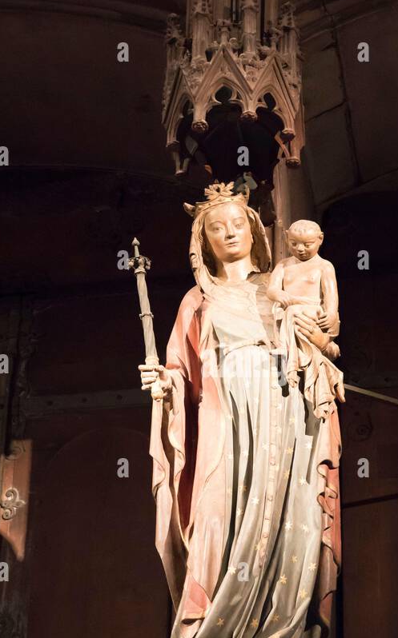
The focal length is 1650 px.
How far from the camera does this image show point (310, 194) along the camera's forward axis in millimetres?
8554

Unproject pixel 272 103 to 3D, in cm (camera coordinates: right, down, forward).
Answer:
(32, -95, 730)

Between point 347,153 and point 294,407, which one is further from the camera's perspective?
point 347,153

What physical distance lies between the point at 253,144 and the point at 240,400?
144cm

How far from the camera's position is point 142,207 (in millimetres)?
9274

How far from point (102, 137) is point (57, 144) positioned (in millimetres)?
288

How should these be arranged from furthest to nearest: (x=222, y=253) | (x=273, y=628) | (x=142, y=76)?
(x=142, y=76) → (x=222, y=253) → (x=273, y=628)

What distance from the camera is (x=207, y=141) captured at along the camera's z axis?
7.44m

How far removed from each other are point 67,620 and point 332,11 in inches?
128

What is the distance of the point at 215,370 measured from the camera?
21.8 ft

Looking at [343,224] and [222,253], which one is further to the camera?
[343,224]

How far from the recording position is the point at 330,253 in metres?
8.95

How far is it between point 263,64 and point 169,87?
436mm

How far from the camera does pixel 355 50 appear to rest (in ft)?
26.8

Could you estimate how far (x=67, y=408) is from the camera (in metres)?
8.85

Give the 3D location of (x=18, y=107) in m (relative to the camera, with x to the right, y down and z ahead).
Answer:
(-0.95, -1.11, 8.80)

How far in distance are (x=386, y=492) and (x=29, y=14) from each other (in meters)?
2.98

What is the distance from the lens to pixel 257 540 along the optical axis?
6.14m

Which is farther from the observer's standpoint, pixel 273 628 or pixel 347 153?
pixel 347 153

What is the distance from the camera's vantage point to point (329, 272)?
690 cm

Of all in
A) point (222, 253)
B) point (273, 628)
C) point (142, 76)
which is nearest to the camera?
point (273, 628)

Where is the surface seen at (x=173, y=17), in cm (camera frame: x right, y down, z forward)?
(-12, -137, 762)

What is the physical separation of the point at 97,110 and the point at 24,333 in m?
1.31
